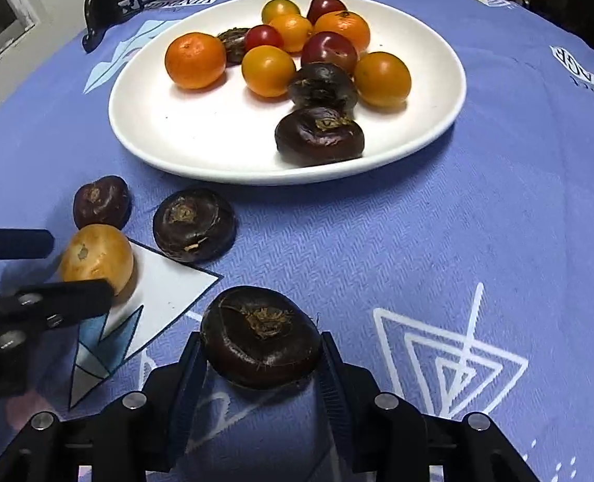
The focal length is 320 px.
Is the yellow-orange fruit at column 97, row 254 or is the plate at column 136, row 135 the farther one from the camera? The plate.
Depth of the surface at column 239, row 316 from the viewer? 4.2 inches.
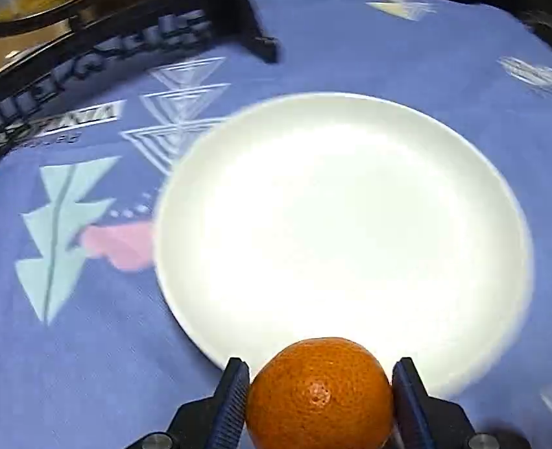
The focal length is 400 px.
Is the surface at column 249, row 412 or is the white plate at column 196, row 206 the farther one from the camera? The white plate at column 196, row 206.
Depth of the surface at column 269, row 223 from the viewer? 11.2 inches.
